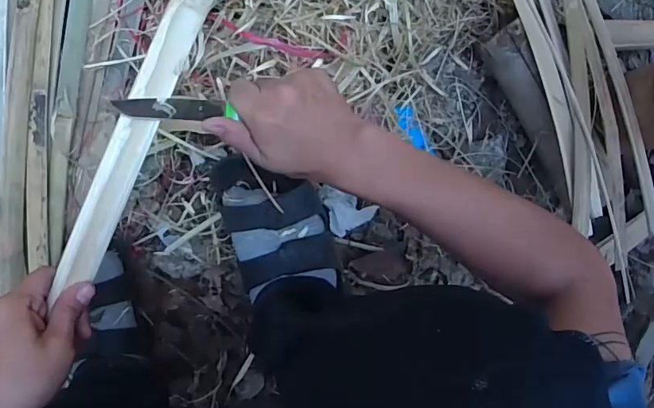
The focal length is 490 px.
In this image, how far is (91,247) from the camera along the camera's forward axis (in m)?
0.330

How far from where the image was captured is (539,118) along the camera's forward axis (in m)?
0.551

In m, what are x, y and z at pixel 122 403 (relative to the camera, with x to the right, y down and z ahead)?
(-0.221, 0.248, 0.517)

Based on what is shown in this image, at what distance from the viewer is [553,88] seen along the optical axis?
503mm

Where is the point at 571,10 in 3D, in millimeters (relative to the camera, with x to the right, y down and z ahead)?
(303, -197, 492)

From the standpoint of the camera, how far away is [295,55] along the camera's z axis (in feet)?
1.694

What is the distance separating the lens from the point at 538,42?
0.497 m

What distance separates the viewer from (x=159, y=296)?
0.546 meters

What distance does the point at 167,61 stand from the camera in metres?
0.339

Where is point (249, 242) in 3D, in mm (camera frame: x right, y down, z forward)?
(-78, 39, 495)

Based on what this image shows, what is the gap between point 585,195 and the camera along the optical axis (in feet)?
1.601

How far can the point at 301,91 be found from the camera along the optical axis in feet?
1.211
